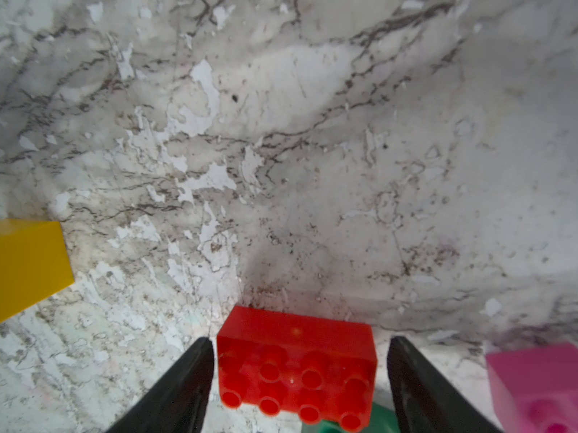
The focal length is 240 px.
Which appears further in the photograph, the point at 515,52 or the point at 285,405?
the point at 285,405

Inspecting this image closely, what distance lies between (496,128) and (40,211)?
19.9 cm

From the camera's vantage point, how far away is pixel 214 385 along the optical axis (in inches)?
5.18

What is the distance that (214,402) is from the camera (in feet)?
0.443

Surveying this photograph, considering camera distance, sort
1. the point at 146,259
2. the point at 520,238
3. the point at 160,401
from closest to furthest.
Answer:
the point at 160,401, the point at 520,238, the point at 146,259

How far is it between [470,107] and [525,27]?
0.081 feet

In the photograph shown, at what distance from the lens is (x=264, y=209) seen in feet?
0.335

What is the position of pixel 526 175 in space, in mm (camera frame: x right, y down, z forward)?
(83, -13, 83)

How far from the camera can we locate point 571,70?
74mm

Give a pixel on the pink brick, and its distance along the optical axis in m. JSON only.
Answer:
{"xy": [557, 386], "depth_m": 0.082}

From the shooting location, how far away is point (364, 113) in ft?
0.284

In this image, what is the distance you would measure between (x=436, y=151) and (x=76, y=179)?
0.153m

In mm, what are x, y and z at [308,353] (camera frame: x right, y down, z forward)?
(8, 49, 94)

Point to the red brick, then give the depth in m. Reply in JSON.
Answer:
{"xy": [297, 370], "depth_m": 0.096}

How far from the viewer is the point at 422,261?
96mm

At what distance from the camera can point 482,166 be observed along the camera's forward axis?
0.277ft

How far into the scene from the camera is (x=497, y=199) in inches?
3.40

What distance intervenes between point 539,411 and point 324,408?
0.242 feet

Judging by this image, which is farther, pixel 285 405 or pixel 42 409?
pixel 42 409
